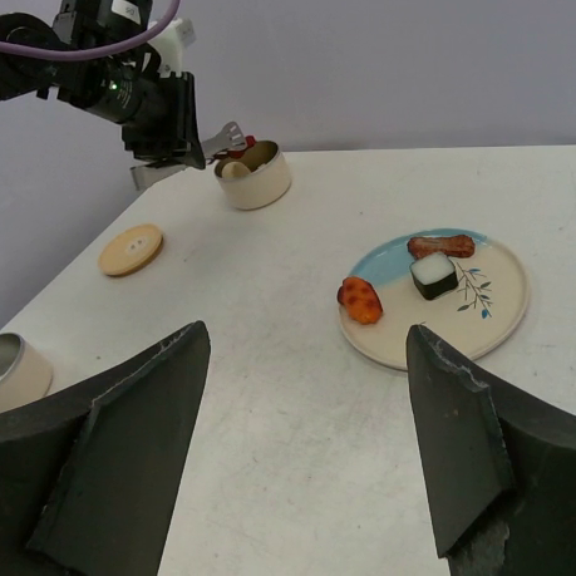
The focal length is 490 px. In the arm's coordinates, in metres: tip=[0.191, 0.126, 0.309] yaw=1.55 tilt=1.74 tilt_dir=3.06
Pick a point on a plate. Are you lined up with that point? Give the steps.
Plate: at (474, 318)
Where the gripper would land if lowered straight down: below the picture
Error right in the picture: about 0.074 m
Error up in the picture: about 0.257 m
Picture right, in the arm's axes = (cos(yaw), sin(yaw)) = (cos(1.55), sin(1.55)) = (0.021, 1.000)
Picture up, in the arm's axes = (-sin(yaw), cos(yaw)) = (-1.000, 0.021)
Move = error right * picture right + error up * picture up = 0.074 * (0.021, 1.000) + 0.257 * (-1.000, 0.021) = (-0.255, 0.079) m
Target = tip + move = (0.191, 0.126) + (-0.255, 0.079) = (-0.064, 0.205) m
Length of the move = sqrt((-0.255)^2 + 0.079^2) = 0.267 m
Lined up (within 0.02 m)? 0.267 >= 0.02, so no
